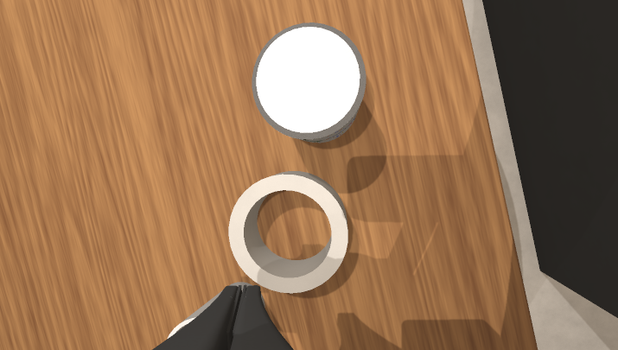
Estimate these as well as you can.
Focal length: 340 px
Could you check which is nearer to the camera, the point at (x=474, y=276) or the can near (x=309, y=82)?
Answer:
the can near (x=309, y=82)
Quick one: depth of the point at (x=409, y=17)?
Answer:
31.4 cm
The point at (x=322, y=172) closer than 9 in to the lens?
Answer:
no
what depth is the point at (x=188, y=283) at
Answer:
35.3 cm
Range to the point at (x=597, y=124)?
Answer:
64.3 cm
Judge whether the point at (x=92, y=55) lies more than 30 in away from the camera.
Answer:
no
